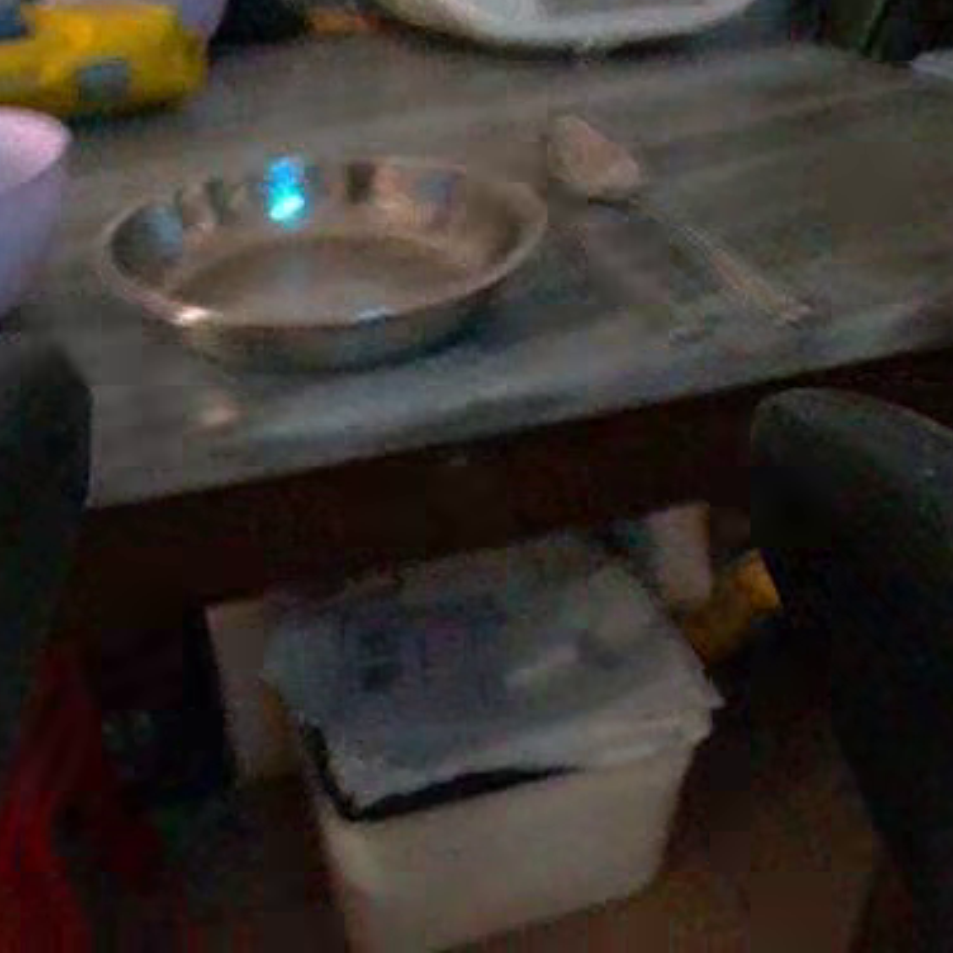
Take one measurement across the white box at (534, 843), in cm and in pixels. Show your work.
Actual size ≈ 29.2 cm
Edges: (330, 865), (667, 829)
Size in the image = √((667 − 330)² + (865 − 829)²) = 339 px
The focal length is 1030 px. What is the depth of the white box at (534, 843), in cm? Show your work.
Depth = focal length × actual size ÷ size in the image = 1030 × 29.2 ÷ 339 = 88.7 cm
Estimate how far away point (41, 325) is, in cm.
37.3
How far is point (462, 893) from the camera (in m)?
0.86
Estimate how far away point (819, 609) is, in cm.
8.8
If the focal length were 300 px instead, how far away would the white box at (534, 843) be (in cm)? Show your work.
Depth = focal length × actual size ÷ size in the image = 300 × 29.2 ÷ 339 = 25.8 cm
